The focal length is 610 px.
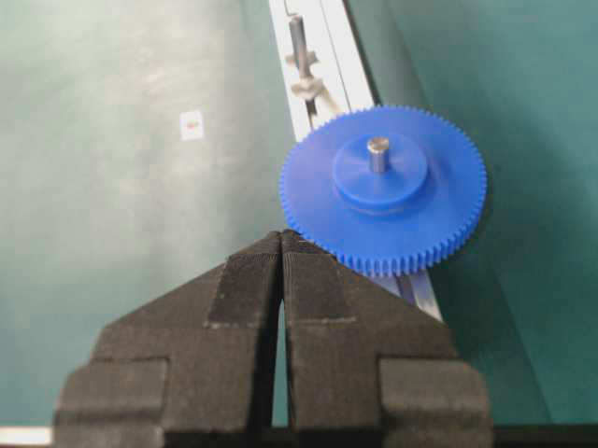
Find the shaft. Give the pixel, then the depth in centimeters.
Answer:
(378, 150), 32.7 centimeters

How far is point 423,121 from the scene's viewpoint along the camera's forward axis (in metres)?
0.38

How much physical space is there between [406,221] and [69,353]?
0.22m

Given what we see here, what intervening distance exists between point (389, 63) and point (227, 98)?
0.434 ft

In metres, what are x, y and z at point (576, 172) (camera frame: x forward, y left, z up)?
(0.399, -0.185, 0.040)

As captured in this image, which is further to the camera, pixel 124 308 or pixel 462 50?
pixel 462 50

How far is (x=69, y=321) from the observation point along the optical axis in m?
0.39

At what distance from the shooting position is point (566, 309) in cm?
34.6

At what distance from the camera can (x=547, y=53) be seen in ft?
1.53

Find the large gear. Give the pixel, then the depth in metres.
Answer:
(441, 206), 0.339 metres

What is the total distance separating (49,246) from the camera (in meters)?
0.43

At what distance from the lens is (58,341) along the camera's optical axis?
38.4 cm

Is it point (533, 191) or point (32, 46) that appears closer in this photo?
point (533, 191)

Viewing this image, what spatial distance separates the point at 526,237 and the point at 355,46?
0.20 m

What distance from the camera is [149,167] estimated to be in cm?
45.9

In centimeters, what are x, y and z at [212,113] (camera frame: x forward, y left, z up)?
(48.2, 6.6, 9.5)

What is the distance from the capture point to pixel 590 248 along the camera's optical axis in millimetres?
366

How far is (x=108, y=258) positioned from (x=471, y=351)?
9.59 inches
